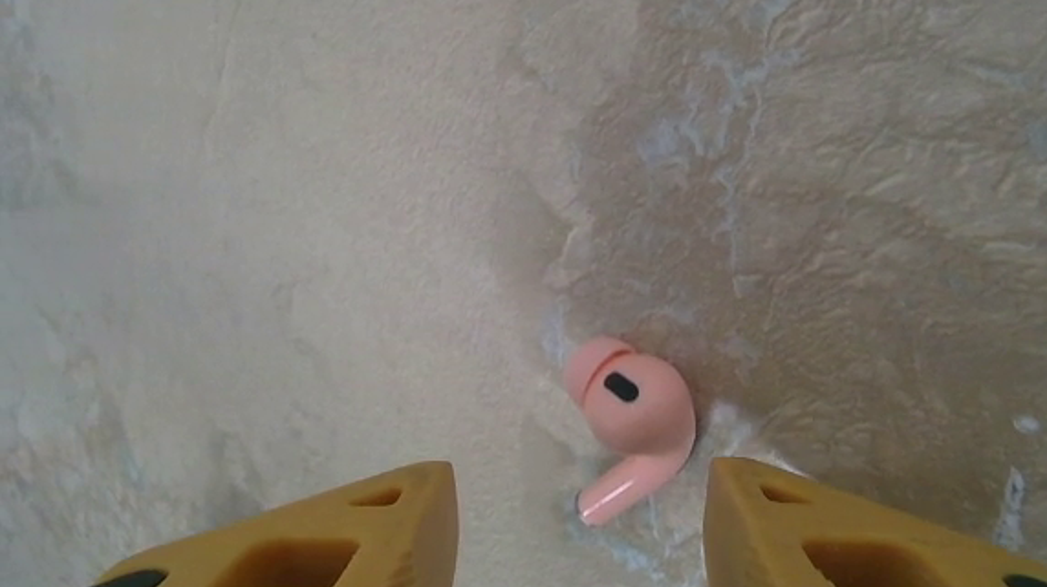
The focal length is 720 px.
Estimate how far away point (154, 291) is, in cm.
21.5
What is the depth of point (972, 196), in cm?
8.2
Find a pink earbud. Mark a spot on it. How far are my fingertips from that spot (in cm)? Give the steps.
Where the fingertips would meet: pixel (592, 507), depth ≈ 9.4 cm
Pink earbud: pixel (632, 397), depth ≈ 9.9 cm
Ahead = object depth − fingertip depth = 9.9 − 9.4 = 0.5 cm
Right of the fingertips ≈ 0.6 cm
Down from the fingertips ≈ -1.3 cm
Total distance = √(ahead² + right² + down²) = √(0.5² + 0.6² + (-1.3)²) = 1.5 cm
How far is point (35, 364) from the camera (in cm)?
28.9
